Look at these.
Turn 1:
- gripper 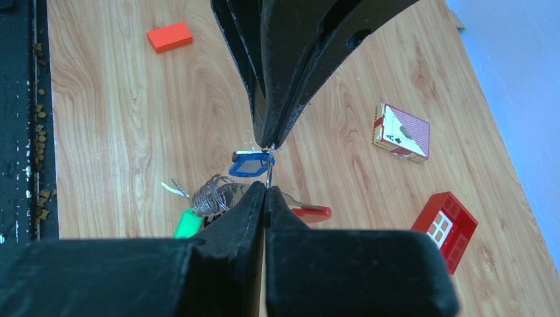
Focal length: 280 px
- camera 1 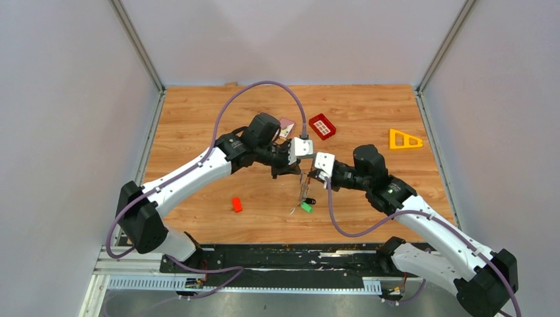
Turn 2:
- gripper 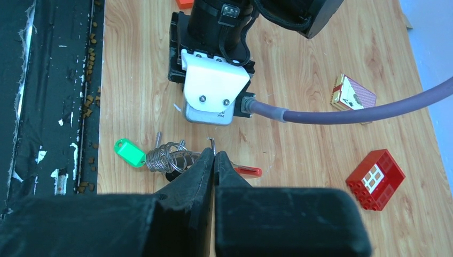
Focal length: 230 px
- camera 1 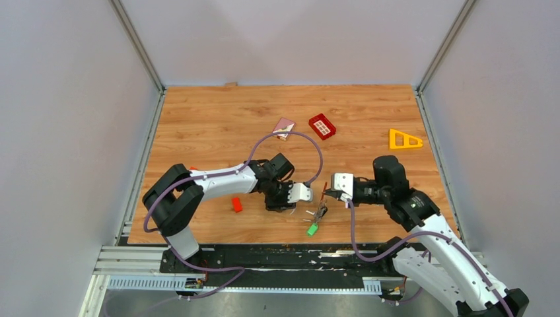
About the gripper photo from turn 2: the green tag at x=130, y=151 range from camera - 29.1 centimeters
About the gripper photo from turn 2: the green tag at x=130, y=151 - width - 2.3 centimeters
